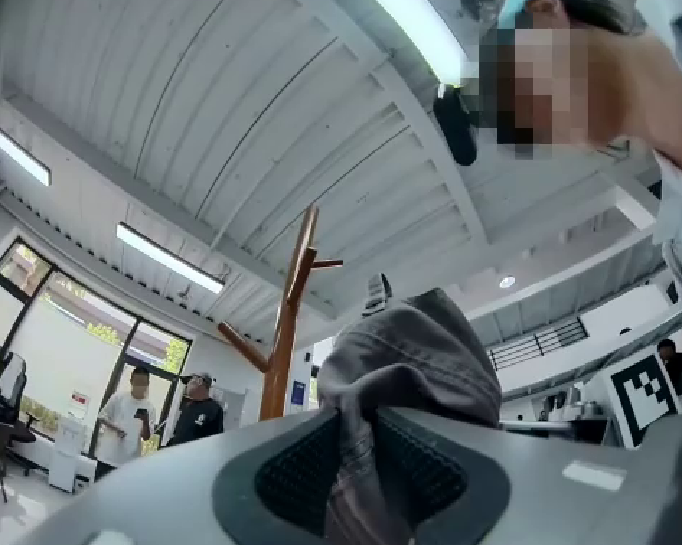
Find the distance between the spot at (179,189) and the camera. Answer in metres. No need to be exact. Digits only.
1.74
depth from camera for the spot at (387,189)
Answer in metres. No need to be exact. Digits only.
1.73
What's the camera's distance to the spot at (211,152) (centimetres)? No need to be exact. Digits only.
153
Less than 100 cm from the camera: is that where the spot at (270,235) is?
no
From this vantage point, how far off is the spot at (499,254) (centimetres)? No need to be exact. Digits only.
177
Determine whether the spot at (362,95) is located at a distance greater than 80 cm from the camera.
yes
